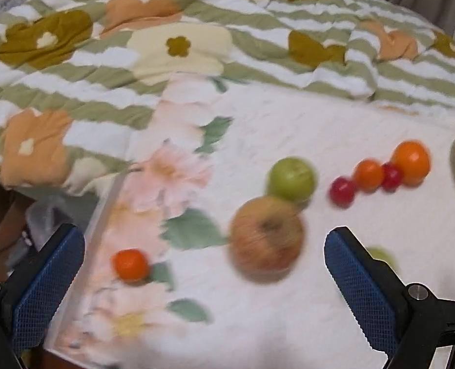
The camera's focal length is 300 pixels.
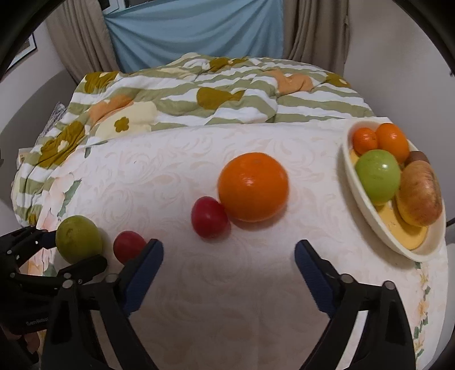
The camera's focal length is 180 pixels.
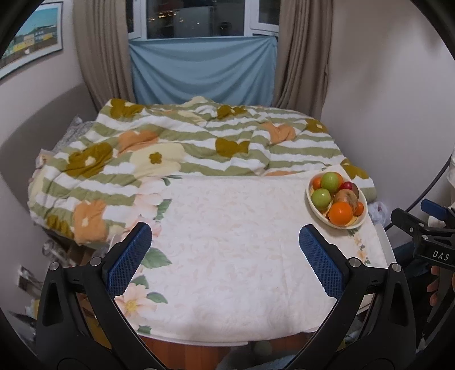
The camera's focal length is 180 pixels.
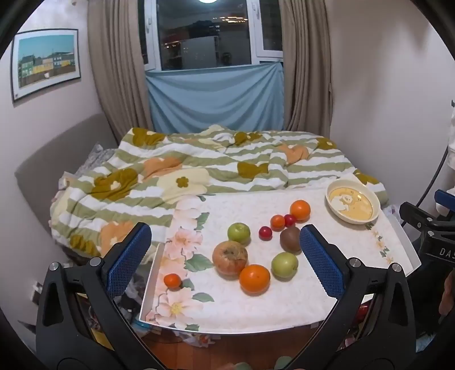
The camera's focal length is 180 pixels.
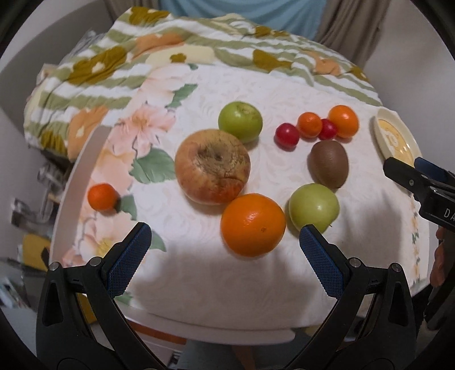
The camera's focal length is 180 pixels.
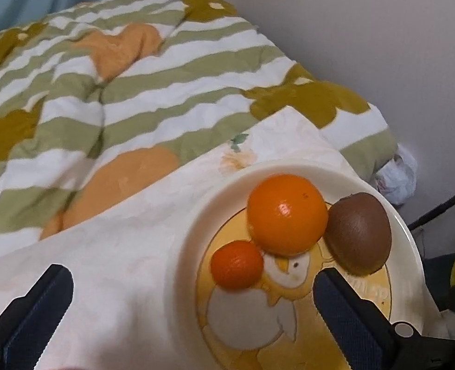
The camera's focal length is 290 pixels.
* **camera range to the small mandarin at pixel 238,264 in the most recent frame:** 17.5 centimeters
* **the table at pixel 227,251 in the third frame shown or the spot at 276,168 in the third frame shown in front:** the table at pixel 227,251 in the third frame shown
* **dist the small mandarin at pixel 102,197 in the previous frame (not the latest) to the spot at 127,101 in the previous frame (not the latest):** 48.5 centimeters
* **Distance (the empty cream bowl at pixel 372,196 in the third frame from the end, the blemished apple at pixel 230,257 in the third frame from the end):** 49.5 centimeters
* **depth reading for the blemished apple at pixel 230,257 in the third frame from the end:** 30.2 centimeters
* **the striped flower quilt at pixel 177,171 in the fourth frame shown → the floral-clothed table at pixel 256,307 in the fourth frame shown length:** 81.8 centimeters
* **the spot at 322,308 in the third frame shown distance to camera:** 22.6 centimeters
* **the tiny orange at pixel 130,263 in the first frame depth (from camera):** 25.9 centimeters
